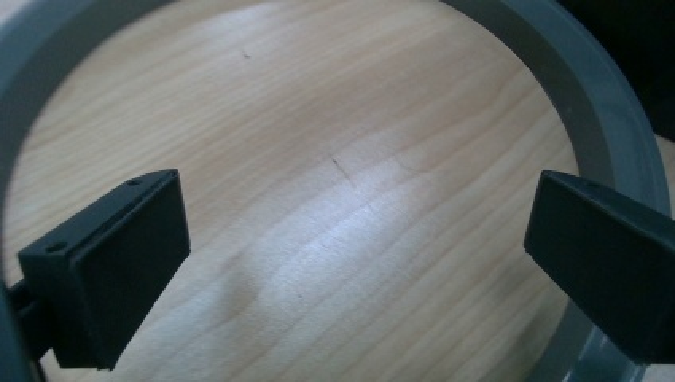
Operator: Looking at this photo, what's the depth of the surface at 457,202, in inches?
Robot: 5.3 in
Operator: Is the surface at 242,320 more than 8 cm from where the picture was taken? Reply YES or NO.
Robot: YES
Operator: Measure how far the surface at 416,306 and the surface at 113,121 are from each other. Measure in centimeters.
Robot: 14.4 cm
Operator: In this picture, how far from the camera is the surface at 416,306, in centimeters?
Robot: 11.8 cm
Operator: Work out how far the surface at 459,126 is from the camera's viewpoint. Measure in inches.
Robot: 5.8 in
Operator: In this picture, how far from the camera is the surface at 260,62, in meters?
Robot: 0.162 m
